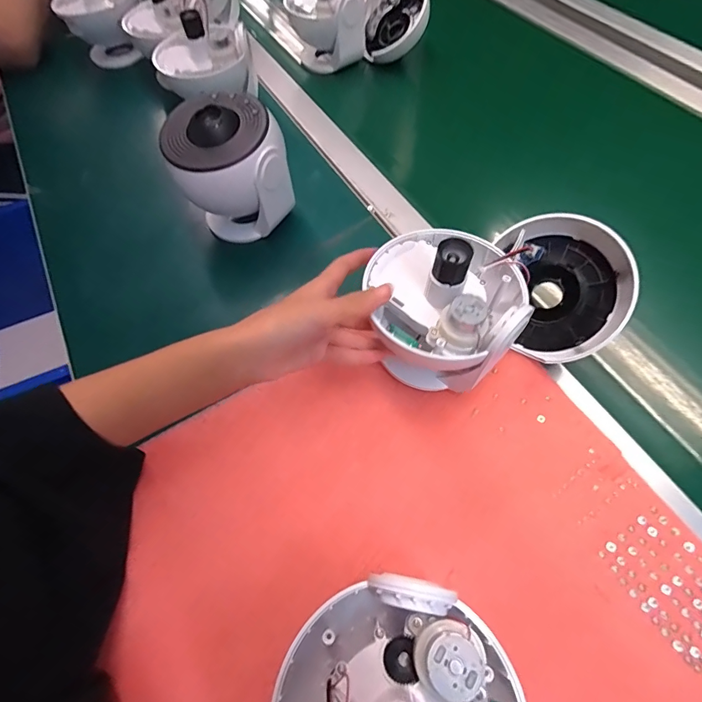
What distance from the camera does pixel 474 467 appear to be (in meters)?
0.318

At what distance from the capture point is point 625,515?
292 mm

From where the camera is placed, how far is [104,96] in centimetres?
62.9

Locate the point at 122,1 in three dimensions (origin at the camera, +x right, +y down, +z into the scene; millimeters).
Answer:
(-330, -505, 588)

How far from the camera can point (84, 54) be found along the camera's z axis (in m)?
0.638

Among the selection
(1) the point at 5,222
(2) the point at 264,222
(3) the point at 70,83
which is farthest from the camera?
(1) the point at 5,222

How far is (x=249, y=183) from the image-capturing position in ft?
1.272

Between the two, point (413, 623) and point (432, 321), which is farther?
point (432, 321)

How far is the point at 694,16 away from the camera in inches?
49.08

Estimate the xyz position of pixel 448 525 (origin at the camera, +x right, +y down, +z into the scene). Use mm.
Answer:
(71, 127, 297)

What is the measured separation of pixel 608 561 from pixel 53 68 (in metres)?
0.944

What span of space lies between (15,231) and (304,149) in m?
0.692

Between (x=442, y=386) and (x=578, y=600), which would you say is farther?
(x=442, y=386)

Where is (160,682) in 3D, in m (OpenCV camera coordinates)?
(-0.122, 0.212, 0.261)

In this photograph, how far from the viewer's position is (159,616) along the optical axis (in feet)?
0.917

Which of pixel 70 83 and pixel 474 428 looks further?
pixel 70 83

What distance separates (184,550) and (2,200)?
2.968 ft

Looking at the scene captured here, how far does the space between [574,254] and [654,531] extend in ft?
0.713

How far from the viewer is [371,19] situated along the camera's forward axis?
61.0cm

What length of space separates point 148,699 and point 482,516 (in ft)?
0.815

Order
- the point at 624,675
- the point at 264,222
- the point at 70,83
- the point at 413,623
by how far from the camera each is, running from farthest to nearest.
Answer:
the point at 70,83 → the point at 264,222 → the point at 624,675 → the point at 413,623

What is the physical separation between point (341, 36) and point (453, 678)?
2.270 ft

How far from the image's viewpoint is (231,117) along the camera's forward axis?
378 mm
